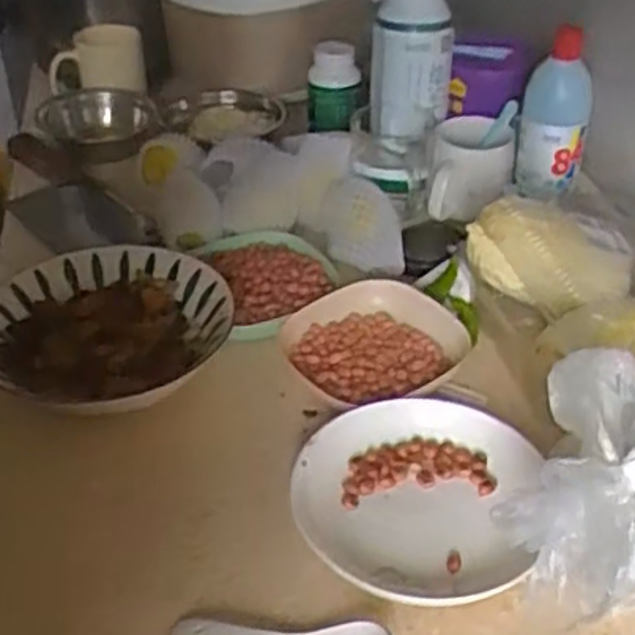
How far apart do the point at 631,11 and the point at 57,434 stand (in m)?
0.665

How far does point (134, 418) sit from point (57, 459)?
69mm

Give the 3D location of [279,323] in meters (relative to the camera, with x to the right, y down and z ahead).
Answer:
(-0.032, 0.005, 0.757)

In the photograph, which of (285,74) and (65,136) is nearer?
(65,136)

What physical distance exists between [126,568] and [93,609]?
34 millimetres

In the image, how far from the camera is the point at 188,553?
23.54 inches

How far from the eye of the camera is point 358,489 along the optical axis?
0.626m

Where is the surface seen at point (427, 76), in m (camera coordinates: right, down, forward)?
(0.110, -0.239, 0.893)

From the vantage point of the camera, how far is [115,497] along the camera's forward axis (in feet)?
2.066

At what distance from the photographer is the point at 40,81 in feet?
4.530

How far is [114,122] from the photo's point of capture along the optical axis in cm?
113.5

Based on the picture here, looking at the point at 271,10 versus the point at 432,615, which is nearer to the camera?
the point at 432,615

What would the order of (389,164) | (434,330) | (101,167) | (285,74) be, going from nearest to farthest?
(434,330) → (389,164) → (101,167) → (285,74)

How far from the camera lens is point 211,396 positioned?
0.720 metres

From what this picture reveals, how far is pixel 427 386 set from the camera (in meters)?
0.681

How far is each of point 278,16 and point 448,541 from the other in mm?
724

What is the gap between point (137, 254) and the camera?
2.640 feet

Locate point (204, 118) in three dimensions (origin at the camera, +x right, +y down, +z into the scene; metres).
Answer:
(-0.132, -0.231, 1.044)

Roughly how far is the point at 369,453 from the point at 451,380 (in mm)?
97

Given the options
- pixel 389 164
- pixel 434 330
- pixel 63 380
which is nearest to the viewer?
pixel 63 380

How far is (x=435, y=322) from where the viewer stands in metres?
0.776

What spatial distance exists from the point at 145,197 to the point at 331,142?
198 mm

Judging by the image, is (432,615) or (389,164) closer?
(432,615)
